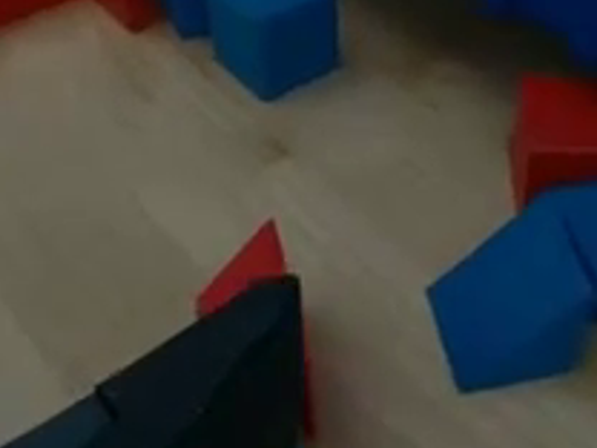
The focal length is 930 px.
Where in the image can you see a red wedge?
(259, 257)

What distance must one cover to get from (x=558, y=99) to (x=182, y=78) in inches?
4.77

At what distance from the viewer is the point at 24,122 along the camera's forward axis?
0.944 feet

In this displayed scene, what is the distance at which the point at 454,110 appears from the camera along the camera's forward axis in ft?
0.919

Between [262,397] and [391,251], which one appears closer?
[262,397]

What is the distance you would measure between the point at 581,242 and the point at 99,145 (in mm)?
142

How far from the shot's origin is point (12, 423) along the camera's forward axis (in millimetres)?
216

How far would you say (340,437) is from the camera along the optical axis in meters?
0.207

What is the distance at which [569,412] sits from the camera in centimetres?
20.6

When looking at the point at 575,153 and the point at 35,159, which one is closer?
the point at 575,153

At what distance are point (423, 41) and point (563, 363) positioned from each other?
0.442ft

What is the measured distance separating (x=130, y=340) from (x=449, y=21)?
6.17 inches

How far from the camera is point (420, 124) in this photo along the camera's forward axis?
0.277m

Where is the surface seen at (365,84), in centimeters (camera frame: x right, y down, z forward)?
(2.2, -4.4, 29.1)

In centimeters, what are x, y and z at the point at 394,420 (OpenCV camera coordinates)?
(2.2, 4.3, 20.9)

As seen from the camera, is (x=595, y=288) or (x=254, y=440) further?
(x=595, y=288)

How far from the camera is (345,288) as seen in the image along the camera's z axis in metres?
0.236

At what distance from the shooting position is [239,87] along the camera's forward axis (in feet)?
0.962
